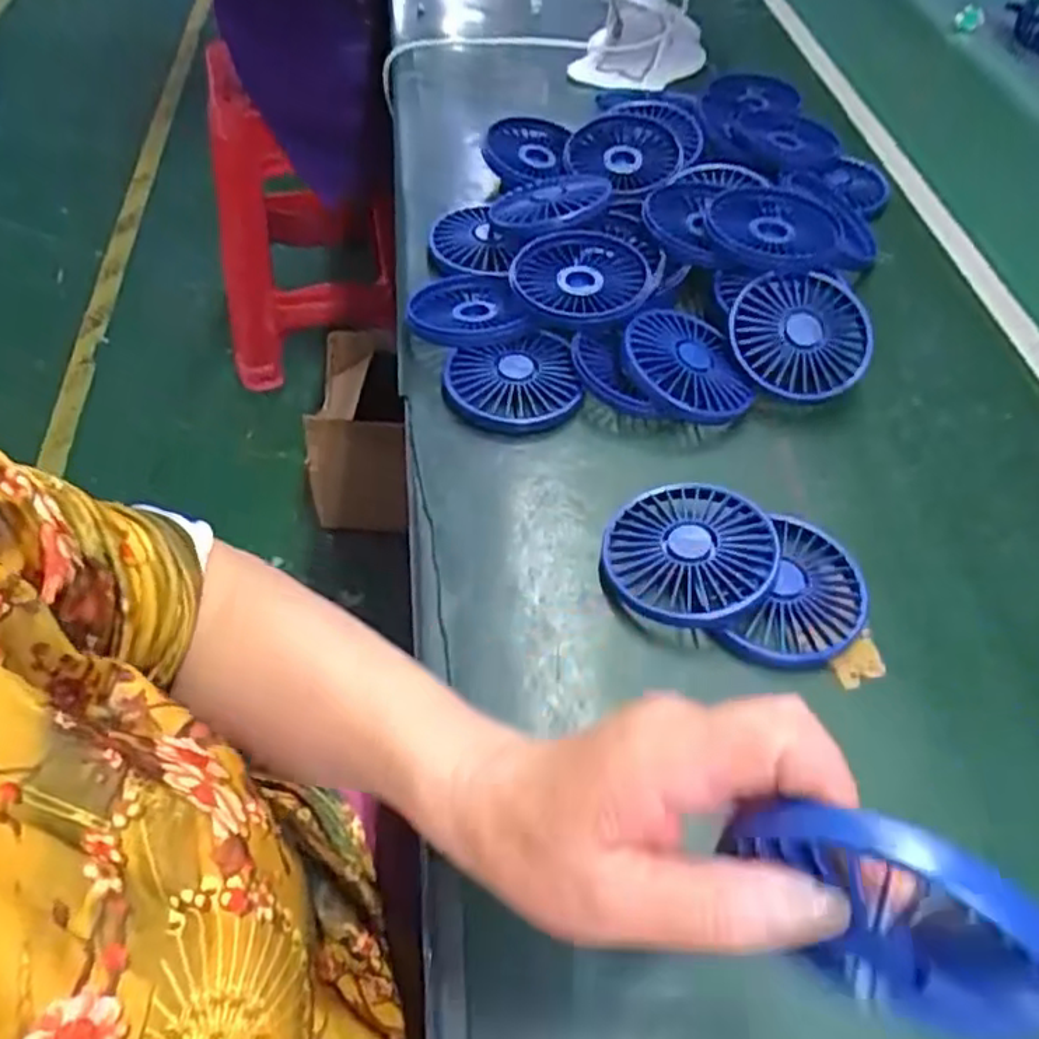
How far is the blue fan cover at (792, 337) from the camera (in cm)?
51.6
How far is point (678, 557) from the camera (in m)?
0.414
